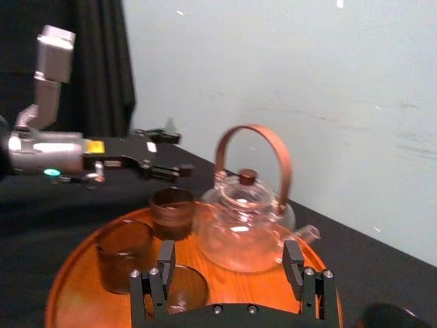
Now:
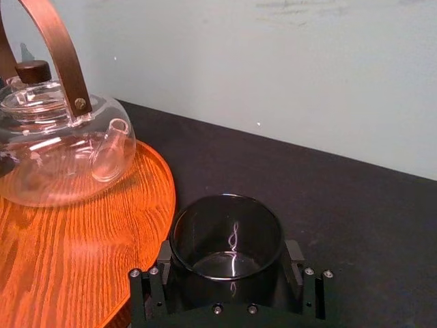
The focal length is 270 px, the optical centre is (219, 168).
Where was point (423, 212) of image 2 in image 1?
out of view
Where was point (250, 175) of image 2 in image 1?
[380, 276]
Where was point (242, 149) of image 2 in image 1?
[366, 249]
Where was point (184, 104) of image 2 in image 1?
[308, 196]
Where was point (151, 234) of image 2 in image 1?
hidden
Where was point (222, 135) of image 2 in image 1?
[344, 231]
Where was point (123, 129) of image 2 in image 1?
[313, 232]
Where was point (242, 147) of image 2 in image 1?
[365, 247]
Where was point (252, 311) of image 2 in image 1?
on the gripper
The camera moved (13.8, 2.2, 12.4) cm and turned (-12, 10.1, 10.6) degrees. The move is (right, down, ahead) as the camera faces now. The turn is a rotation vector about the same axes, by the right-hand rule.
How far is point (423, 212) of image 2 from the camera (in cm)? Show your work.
Same point in image 1: out of view, so can't triangulate
Depth ~ 24.9 cm
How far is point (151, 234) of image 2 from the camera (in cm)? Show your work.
Same point in image 1: hidden, so can't triangulate
Depth ~ 23.1 cm
